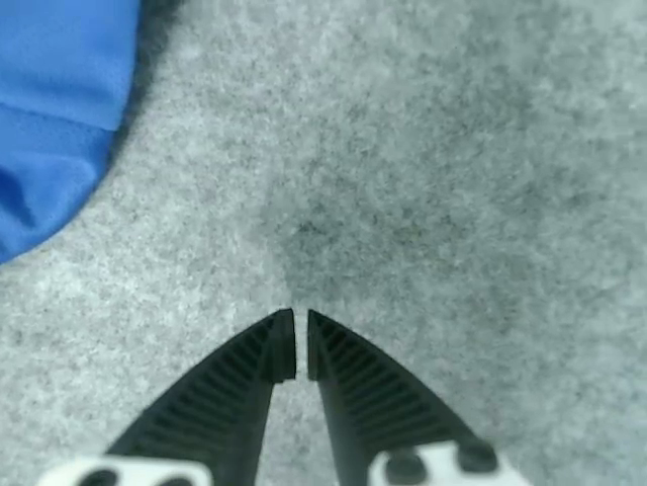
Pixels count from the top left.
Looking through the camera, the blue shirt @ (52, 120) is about ten centimetres away.
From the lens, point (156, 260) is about thirteen centimetres away.
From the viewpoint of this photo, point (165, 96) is twelve centimetres away.
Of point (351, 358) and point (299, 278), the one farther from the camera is point (299, 278).
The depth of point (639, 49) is thirteen centimetres.
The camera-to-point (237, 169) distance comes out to thirteen centimetres.
